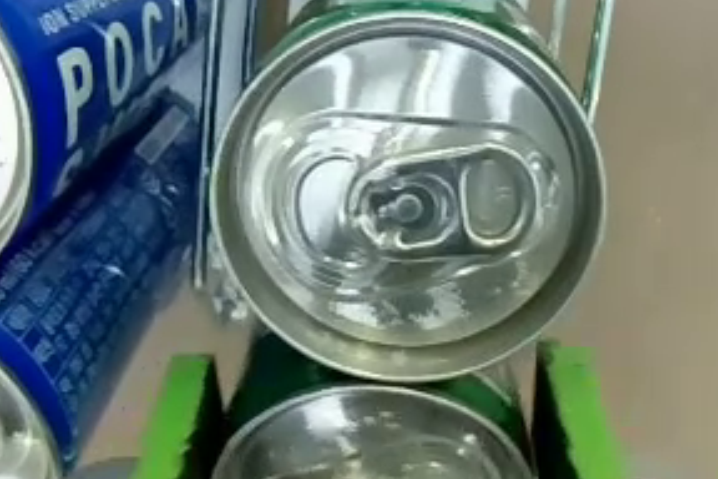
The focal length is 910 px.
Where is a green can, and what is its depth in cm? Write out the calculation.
Position in the image: (410, 200)
Endpoints: (296, 18), (509, 350)
Span in pixels = √((509 − 296)² + (350 − 18)²) = 394 px
Real span ≈ 5.2 cm
Distance from the camera = focal length × real span ÷ span in pixels = 910 × 5.2 ÷ 394 = 12.0 cm
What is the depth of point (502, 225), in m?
0.117
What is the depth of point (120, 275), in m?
0.173
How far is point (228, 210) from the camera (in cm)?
11.6
